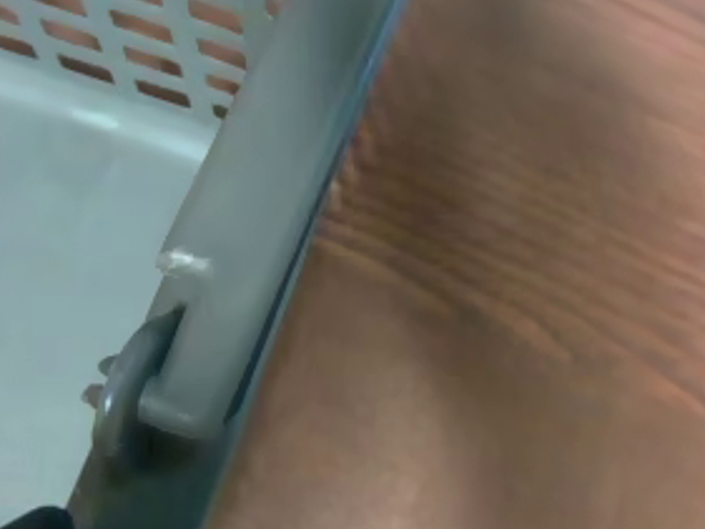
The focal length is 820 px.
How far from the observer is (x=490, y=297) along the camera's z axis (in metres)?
0.395

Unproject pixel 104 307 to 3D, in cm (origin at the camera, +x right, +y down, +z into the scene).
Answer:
(-10.8, 1.9, 37.1)

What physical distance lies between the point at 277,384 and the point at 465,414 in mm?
88

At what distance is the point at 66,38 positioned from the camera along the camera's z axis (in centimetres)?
36.2

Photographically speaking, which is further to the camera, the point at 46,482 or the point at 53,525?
the point at 46,482

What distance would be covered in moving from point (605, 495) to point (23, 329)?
27.0cm

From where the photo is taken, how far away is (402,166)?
41.5cm

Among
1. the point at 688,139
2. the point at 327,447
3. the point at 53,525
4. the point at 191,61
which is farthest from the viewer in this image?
the point at 688,139

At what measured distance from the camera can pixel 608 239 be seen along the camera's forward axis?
0.403 metres

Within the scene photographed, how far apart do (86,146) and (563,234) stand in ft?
0.759

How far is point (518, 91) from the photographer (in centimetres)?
42.7

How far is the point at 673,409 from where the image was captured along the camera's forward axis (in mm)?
378

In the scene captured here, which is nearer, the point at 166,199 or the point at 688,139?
the point at 166,199

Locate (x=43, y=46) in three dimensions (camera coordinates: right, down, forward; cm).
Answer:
(-13.2, -9.4, 36.8)

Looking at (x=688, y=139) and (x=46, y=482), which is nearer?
(x=46, y=482)

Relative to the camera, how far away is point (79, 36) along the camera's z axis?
359 mm

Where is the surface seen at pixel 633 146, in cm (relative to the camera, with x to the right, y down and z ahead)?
(14.9, -6.2, 41.8)

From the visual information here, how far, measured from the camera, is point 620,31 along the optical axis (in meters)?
0.438

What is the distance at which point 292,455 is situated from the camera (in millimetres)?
374

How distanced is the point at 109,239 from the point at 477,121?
0.624ft

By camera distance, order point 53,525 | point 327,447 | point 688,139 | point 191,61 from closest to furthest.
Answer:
point 53,525 < point 191,61 < point 327,447 < point 688,139

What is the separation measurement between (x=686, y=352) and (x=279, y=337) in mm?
198

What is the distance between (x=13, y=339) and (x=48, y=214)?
58mm
